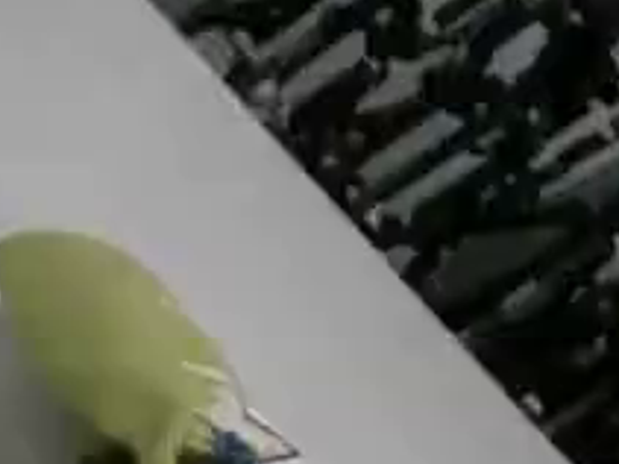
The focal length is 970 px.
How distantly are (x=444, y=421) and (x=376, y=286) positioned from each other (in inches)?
3.79

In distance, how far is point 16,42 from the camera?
1.253ft

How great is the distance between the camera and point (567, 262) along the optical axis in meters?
1.54

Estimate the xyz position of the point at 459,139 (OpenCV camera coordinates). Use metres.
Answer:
(0.198, -0.128, 1.422)

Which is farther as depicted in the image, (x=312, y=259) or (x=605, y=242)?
(x=605, y=242)

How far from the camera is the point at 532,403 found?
4.856ft

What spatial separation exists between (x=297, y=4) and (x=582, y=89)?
391 millimetres

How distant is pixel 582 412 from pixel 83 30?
1377mm

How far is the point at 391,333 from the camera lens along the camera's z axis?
0.63 metres

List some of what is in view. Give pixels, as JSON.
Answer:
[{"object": "yellow-green fabric", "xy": [101, 353]}]

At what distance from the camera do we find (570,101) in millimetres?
1395

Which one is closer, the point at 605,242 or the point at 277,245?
the point at 277,245

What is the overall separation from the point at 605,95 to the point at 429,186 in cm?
30.0

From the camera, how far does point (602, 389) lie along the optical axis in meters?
1.67

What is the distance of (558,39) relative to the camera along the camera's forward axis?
55.25 inches

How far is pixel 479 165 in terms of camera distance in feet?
5.08

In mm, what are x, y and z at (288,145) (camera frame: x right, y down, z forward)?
(-30, -105, 1198)

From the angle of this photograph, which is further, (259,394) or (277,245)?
(277,245)
